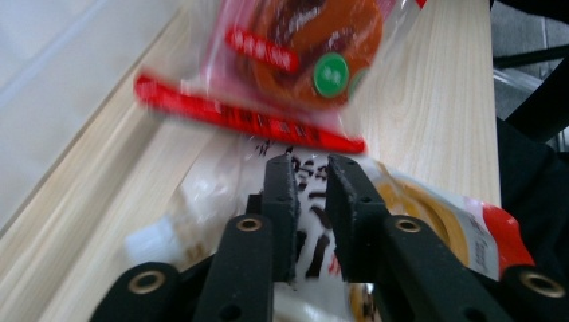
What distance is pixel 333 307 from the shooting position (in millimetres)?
116

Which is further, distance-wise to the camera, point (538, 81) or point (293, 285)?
point (538, 81)

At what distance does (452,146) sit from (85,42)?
0.197 meters

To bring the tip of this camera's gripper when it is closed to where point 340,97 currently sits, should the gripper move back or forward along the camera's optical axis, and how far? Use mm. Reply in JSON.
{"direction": "forward", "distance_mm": 25}

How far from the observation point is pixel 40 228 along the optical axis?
11.9 centimetres

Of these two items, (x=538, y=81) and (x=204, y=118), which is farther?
(x=538, y=81)

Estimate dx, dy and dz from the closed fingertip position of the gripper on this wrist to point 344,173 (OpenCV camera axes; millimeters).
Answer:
(9, -4, -21)

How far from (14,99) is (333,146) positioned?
4.98 inches

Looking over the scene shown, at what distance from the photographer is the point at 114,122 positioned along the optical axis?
145 millimetres

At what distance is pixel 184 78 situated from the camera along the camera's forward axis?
163 mm

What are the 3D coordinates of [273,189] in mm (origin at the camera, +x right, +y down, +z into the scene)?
(-3, 8, 84)

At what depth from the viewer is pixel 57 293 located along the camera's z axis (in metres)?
0.112

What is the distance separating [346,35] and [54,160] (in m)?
0.138

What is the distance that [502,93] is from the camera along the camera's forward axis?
1114 millimetres

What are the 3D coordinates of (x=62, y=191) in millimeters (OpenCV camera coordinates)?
(-98, 13, 127)

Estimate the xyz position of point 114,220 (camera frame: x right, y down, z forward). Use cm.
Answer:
(-7.4, 2.6, 12.6)

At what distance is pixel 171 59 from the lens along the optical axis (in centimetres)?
16.7

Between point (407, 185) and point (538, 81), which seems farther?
point (538, 81)

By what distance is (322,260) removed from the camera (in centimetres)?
11.6

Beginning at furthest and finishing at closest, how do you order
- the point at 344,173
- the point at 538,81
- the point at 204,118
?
the point at 538,81 > the point at 204,118 > the point at 344,173

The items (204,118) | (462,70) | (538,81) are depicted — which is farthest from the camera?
(538,81)

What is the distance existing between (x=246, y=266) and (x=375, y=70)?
171 mm

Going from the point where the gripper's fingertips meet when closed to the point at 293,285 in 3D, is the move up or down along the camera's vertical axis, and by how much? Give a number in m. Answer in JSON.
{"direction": "down", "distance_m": 0.042}

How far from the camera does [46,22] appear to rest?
156 mm

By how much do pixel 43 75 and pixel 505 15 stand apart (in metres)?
1.768

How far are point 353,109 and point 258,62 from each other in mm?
75

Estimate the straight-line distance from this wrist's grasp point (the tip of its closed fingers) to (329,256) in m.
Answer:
0.032
